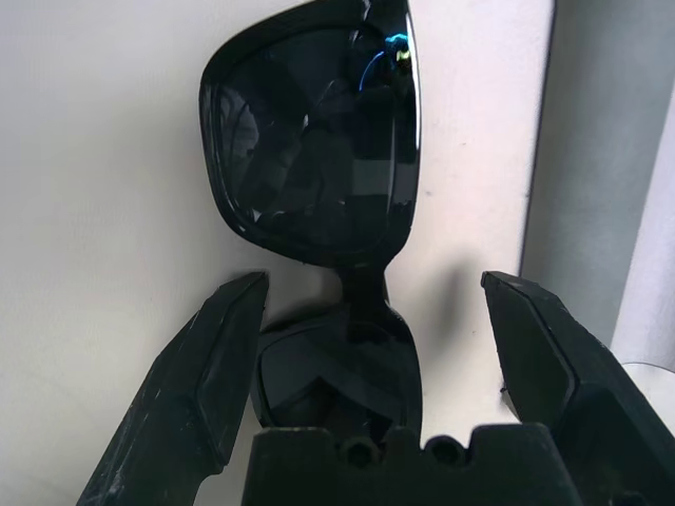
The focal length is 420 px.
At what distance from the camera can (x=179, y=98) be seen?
10.3 centimetres

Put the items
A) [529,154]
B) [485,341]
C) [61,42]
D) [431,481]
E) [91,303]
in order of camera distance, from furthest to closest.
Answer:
[485,341], [529,154], [91,303], [61,42], [431,481]

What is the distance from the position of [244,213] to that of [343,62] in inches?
1.84

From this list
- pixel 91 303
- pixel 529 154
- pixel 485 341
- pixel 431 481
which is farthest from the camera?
pixel 485 341

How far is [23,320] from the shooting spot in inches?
4.38

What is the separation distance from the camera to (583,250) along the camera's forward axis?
0.137 metres

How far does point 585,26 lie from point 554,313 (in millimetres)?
87

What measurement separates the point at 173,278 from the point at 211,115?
47 millimetres

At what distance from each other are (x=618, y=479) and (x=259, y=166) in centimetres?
10.1

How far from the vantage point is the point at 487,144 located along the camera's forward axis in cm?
13.5

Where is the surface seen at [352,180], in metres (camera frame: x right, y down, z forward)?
(0.005, -0.019, 0.112)

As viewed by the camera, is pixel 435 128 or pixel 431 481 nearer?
pixel 431 481

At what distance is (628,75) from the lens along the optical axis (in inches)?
4.60

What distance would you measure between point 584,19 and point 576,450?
118 millimetres

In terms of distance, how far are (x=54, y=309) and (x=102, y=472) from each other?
2.62 inches

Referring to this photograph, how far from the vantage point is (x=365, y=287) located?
12.6 centimetres

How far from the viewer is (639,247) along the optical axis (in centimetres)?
17.5

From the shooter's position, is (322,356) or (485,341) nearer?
(322,356)

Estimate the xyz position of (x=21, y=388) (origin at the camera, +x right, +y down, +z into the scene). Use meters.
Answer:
(-0.089, 0.039, 0.118)

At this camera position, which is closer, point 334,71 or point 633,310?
point 334,71

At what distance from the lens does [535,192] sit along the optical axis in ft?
0.482

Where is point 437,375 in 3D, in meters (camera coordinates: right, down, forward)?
(0.041, 0.049, 0.166)

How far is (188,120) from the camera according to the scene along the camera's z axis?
10.6 centimetres
